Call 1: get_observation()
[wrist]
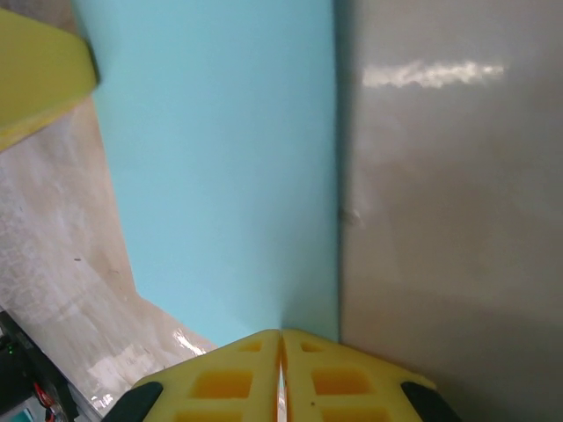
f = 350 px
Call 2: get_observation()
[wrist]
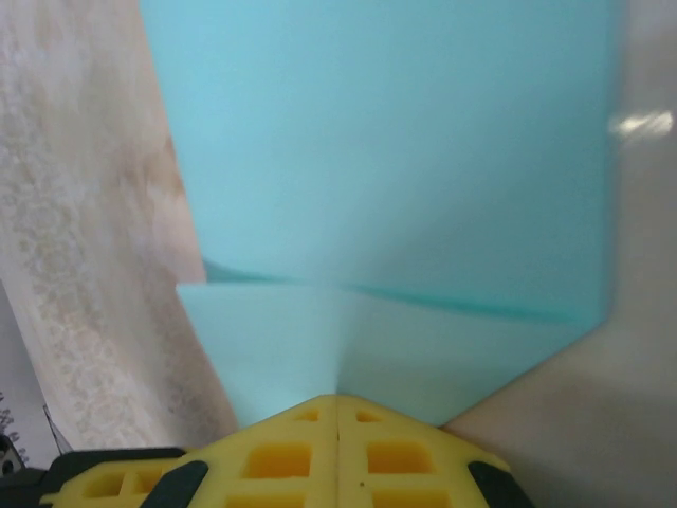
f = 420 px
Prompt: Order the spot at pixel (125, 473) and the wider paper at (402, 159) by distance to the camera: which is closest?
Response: The wider paper at (402, 159) is nearer the lens.

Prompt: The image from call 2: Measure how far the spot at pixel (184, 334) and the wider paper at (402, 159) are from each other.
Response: I get 10.7cm.

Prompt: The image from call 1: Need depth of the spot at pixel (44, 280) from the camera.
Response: Around 24.0cm.

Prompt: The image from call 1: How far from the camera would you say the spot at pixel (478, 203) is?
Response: Around 5.1cm.

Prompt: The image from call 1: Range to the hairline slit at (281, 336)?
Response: 8.4cm.

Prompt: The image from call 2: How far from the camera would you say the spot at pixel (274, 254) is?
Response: About 9.0cm.

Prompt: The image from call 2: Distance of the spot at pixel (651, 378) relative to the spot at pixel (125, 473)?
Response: ~13.8cm

